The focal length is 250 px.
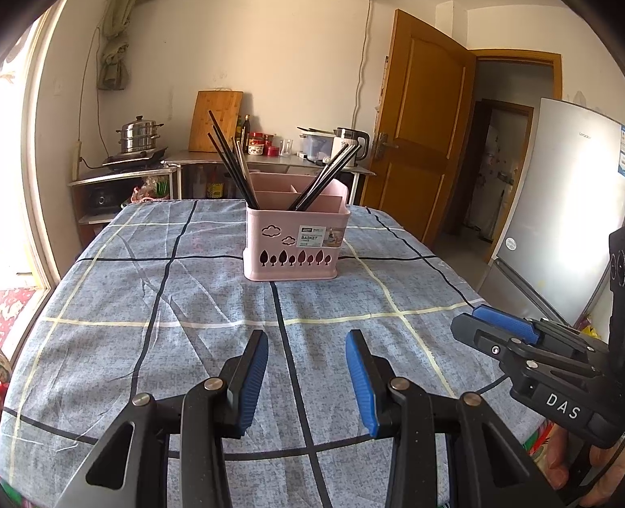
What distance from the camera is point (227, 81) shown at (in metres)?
1.309

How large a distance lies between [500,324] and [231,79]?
6.004 ft

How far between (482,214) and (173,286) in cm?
400.3

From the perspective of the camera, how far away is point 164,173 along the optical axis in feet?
3.530

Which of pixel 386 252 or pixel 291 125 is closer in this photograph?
pixel 386 252

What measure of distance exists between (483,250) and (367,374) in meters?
3.608

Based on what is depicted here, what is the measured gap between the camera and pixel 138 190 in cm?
113.2

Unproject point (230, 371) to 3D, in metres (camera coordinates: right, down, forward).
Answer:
(-0.032, 0.045, 0.085)

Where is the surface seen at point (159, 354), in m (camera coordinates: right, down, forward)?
(-0.162, 0.104, 0.212)

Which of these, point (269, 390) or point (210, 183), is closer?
point (269, 390)

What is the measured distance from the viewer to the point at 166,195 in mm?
1171

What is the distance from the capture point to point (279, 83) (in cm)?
140.5

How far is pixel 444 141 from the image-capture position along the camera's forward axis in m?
1.516

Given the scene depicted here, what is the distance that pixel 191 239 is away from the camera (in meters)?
0.422

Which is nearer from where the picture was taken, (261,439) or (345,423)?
(261,439)

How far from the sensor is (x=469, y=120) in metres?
1.468

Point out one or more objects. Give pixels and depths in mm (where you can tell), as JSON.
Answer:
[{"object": "pink utensil basket", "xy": [296, 240], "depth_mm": 351}, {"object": "blue checked cloth", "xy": [150, 305], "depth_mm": 270}, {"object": "steamer pot", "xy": [140, 134], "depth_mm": 1050}, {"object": "grey fridge", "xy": [571, 215]}]

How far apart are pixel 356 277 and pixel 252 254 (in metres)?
0.173
